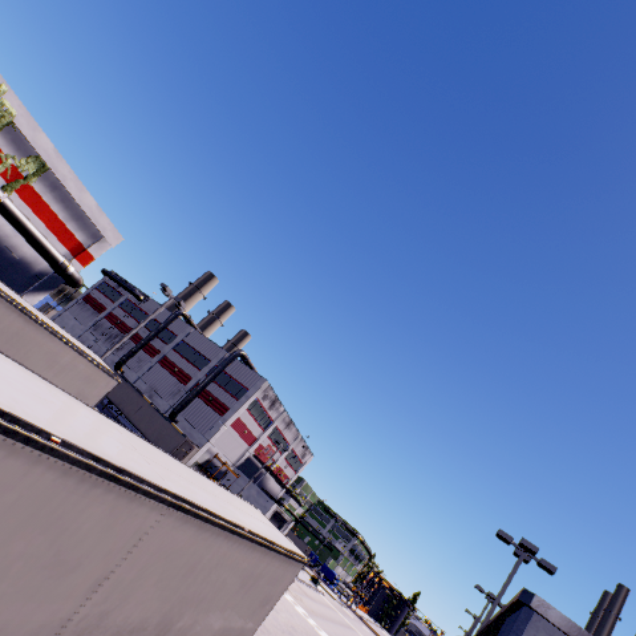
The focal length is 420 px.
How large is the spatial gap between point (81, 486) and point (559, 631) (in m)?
5.62

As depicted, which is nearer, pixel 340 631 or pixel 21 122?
pixel 21 122

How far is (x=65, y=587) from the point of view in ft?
19.7

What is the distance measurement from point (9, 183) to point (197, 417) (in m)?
33.2

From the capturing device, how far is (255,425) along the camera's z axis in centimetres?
5564

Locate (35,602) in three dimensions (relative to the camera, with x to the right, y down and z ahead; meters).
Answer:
(-3.90, 3.96, 5.71)

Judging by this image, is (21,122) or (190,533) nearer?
(190,533)

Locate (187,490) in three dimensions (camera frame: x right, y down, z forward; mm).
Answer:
(-2536, 3426, 8156)

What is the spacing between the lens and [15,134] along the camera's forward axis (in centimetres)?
2567

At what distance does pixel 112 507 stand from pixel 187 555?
2.65m

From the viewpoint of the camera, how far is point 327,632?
36050 millimetres

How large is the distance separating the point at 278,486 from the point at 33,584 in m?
65.7

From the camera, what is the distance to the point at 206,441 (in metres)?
49.5

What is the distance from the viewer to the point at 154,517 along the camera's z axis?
682 cm

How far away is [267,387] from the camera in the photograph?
54.3 m

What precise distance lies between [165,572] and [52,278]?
27.6m

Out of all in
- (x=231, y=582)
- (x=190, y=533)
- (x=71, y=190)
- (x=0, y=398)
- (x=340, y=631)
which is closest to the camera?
(x=0, y=398)

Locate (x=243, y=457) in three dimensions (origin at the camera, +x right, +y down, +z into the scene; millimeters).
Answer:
(-9924, 19075, 56121)

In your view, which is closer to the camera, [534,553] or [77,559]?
[77,559]

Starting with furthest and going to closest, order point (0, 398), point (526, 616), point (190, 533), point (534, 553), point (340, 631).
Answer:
point (340, 631) → point (534, 553) → point (190, 533) → point (0, 398) → point (526, 616)

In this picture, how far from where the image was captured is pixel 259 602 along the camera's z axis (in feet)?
37.2

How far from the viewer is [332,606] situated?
6202cm

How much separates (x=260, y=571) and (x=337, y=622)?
49950 mm
